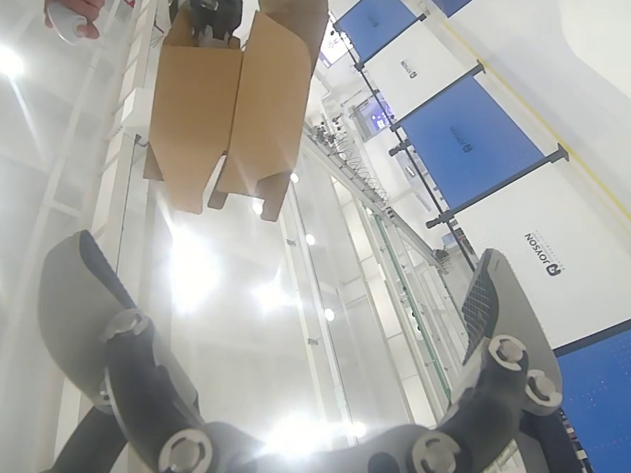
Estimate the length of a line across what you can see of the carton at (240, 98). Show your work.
Real size ≈ 13.0 cm
Opposite edges: (155, 80), (304, 113)
Apparent size = √((304 − 155)² + (113 − 80)²) = 153 px
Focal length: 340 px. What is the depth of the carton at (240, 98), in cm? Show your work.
Distance from the camera = focal length × real size / apparent size = 340 × 13.0 / 153 = 28.9 cm
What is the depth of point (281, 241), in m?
6.05
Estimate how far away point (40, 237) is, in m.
4.42
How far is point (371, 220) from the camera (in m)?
7.02
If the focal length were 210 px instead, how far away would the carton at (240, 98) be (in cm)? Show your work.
Distance from the camera = focal length × real size / apparent size = 210 × 13.0 / 153 = 17.8 cm
